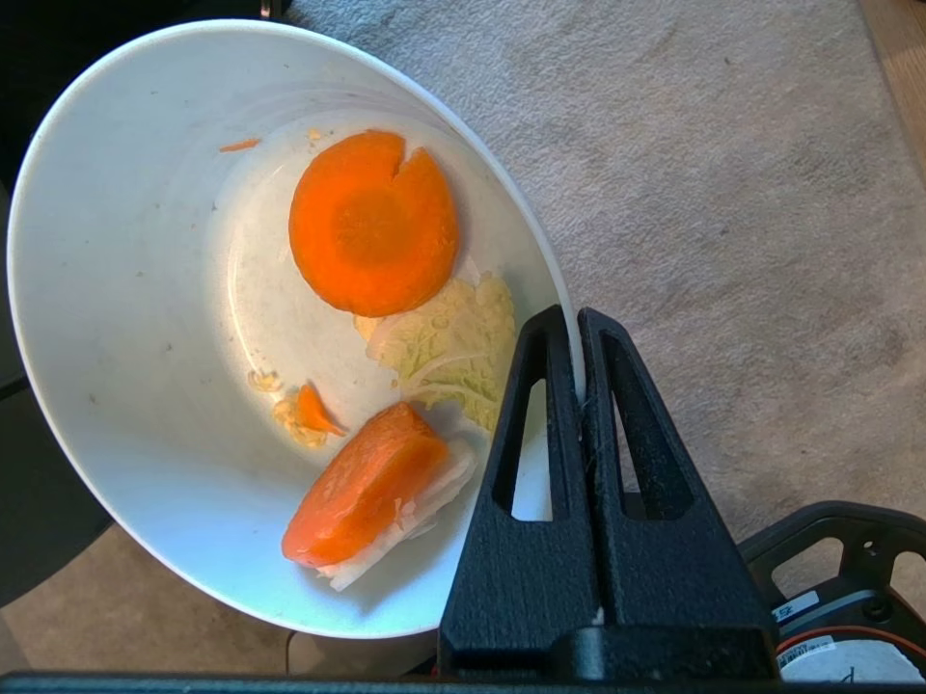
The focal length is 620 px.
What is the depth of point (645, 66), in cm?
71.1
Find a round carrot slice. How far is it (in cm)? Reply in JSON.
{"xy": [372, 213], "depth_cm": 14.0}
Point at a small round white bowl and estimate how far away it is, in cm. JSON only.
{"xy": [162, 300], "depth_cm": 14.9}
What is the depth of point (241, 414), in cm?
16.0
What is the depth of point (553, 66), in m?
0.724
